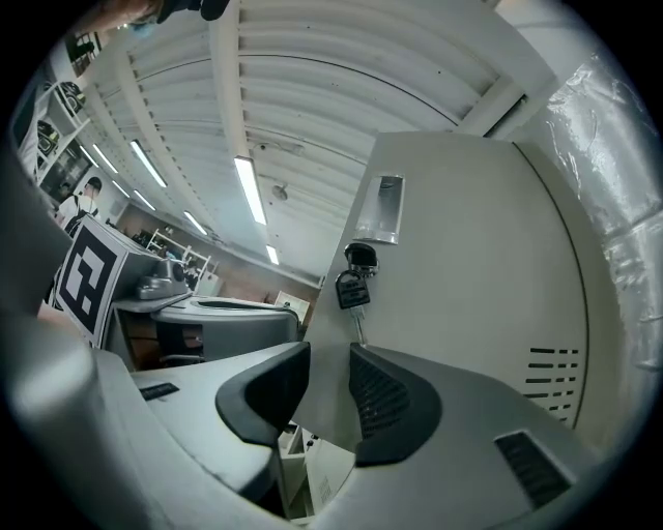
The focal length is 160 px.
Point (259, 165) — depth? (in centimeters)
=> 165.0cm
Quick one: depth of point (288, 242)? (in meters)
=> 3.504m
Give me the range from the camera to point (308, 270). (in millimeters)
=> 4957mm
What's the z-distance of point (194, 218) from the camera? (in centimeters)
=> 329.4cm
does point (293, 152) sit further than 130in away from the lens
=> Nope
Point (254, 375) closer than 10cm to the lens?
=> Yep
